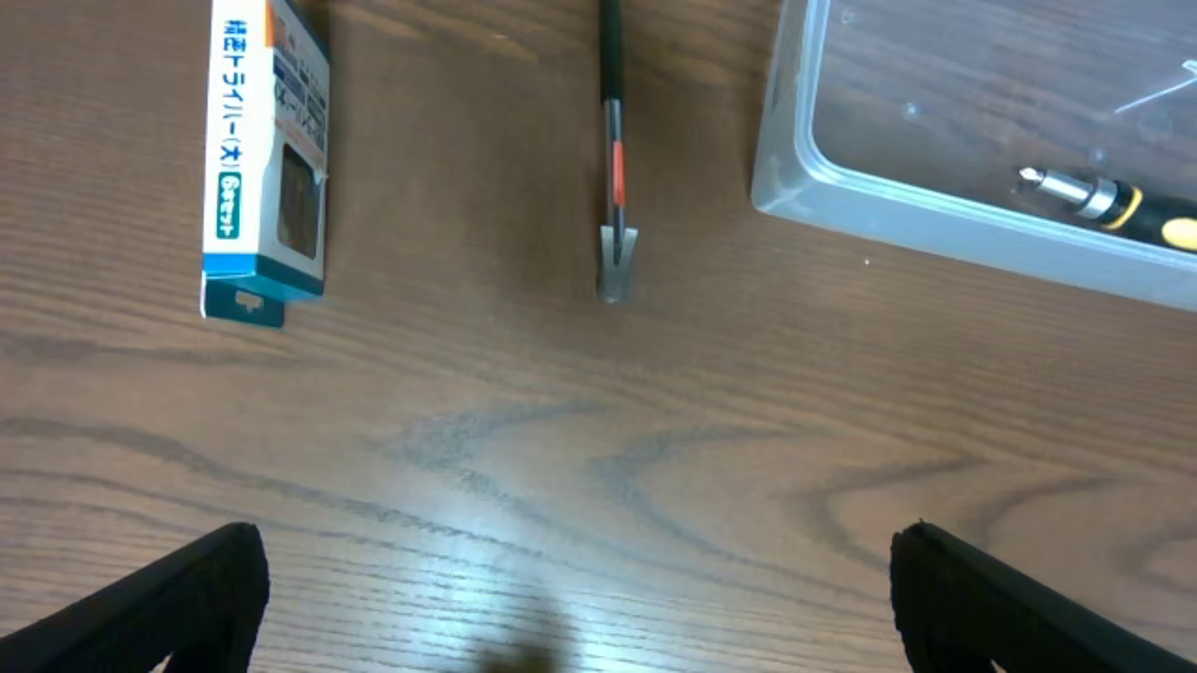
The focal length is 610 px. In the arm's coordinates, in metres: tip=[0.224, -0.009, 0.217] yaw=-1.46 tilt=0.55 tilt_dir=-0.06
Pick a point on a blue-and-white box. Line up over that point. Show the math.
Blue-and-white box: pixel (268, 62)
Spot straight below the gripper: (556, 436)
Offset right in the image: about -0.123 m
Offset up in the image: about 0.158 m
Image right, in the arm's axes = (cos(yaw), sin(yaw)) = (cos(-1.46), sin(-1.46)) = (0.111, -0.994)
Image up, in the arm's axes = (-sin(yaw), cos(yaw)) = (0.994, 0.111)
Move = offset right * image right + offset up * image up = -0.123 * (0.111, -0.994) + 0.158 * (0.994, 0.111) = (0.143, 0.140) m
Target = tip + move = (0.224, -0.009) + (0.143, 0.140) = (0.367, 0.131) m
Distance to move = sqrt(0.143^2 + 0.140^2) = 0.200 m
Already lined up (within 0.02 m)? 0.200 >= 0.02, so no
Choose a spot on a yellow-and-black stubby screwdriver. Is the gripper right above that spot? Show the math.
Yellow-and-black stubby screwdriver: pixel (1141, 215)
Spot straight below the gripper: (556, 436)
Offset right in the image: about 0.328 m
Offset up in the image: about 0.127 m
Image right, in the arm's axes = (cos(yaw), sin(yaw)) = (cos(-1.46), sin(-1.46)) = (0.111, -0.994)
Image up, in the arm's axes = (-sin(yaw), cos(yaw)) = (0.994, 0.111)
Move = offset right * image right + offset up * image up = 0.328 * (0.111, -0.994) + 0.127 * (0.994, 0.111) = (0.163, -0.312) m
Target = tip + move = (0.224, -0.009) + (0.163, -0.312) = (0.387, -0.321) m
Distance to move = sqrt(0.163^2 + (-0.312)^2) = 0.352 m
Lined up (within 0.02 m)? 0.352 >= 0.02, so no
